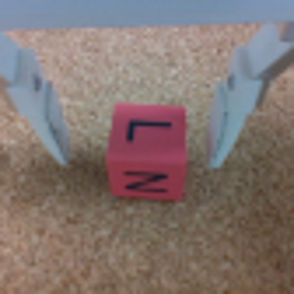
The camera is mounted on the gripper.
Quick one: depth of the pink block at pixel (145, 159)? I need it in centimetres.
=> 15.7
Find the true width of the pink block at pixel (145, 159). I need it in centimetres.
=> 3.2
